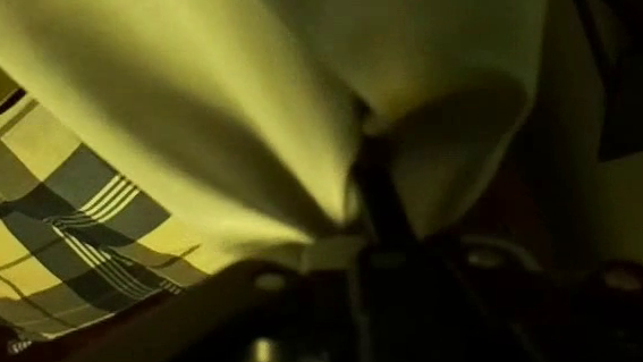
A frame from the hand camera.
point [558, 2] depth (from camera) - 188.8 cm.
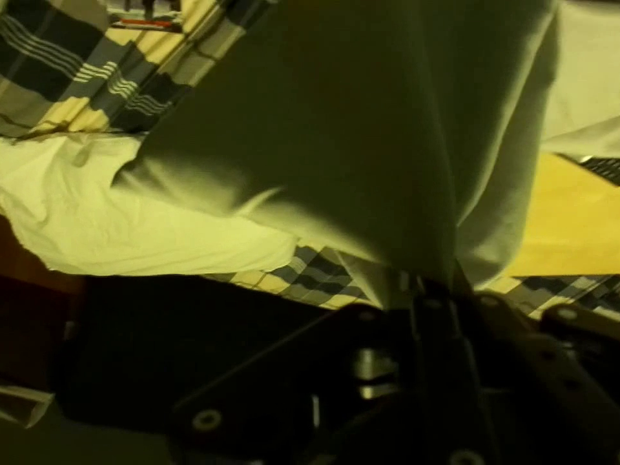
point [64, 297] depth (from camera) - 148.6 cm.
